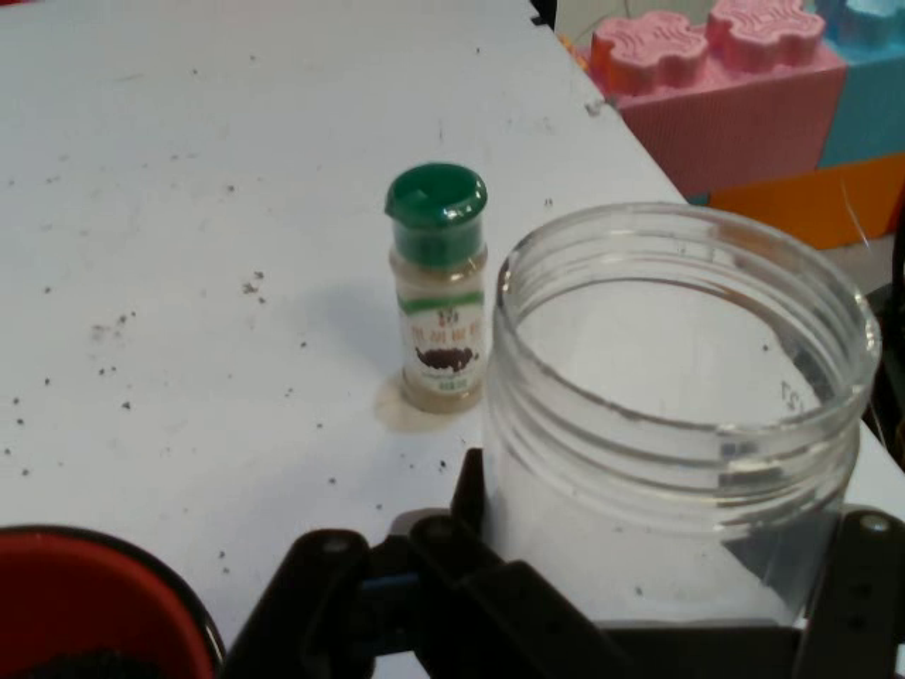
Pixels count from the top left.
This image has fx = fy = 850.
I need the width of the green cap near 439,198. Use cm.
Close to 3.4 centimetres.
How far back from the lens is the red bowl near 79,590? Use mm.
Depth: 269 millimetres.
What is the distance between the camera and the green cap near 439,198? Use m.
Roughly 0.305 metres.
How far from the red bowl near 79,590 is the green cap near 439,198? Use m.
I'd say 0.174 metres.
